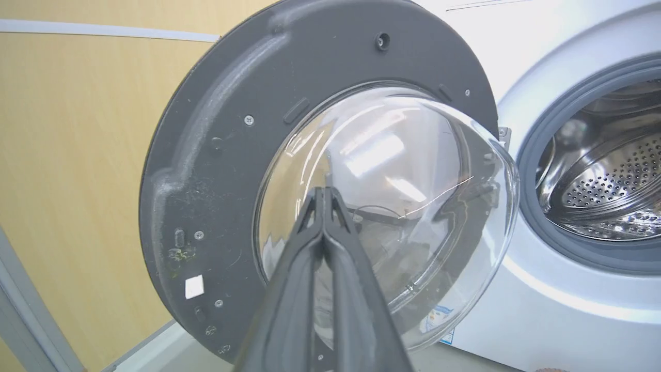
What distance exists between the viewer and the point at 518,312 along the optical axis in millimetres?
475

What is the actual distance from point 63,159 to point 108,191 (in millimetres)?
94

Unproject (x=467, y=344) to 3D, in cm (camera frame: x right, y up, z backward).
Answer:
(32.2, -37.9, -56.3)

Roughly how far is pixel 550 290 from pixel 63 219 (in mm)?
873

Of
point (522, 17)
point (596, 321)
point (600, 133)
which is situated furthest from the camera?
point (600, 133)

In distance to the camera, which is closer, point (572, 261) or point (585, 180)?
point (572, 261)

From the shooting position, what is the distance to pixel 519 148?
1.322 ft

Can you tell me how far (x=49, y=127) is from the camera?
36.9 centimetres

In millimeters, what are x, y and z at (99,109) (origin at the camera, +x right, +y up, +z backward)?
(-403, 125, -430)

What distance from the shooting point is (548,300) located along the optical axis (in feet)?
1.439

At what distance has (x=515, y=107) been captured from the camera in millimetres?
387

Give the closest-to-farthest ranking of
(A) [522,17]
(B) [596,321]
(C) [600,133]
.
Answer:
(A) [522,17] → (B) [596,321] → (C) [600,133]

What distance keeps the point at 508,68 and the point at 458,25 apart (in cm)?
10.1

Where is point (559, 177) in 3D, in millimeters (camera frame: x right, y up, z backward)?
(647, 8, -677)

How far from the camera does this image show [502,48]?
360mm

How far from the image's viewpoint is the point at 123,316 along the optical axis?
1.816 ft

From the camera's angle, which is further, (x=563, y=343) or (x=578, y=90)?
(x=563, y=343)

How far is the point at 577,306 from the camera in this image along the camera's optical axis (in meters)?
0.419

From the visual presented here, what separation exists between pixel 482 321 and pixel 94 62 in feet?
2.948

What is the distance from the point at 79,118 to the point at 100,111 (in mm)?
37

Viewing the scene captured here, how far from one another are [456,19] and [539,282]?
48.4cm

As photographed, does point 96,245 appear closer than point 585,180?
Yes

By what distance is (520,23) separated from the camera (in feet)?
1.122
